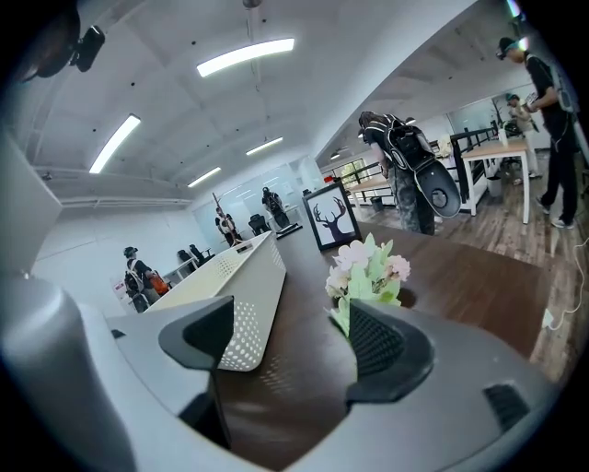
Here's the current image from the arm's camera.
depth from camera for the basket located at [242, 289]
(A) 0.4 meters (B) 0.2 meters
B
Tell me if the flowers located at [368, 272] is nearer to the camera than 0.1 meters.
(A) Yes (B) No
B
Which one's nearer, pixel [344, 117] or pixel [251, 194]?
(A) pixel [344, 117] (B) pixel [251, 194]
A
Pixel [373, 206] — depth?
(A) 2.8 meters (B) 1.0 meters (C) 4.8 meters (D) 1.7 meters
A
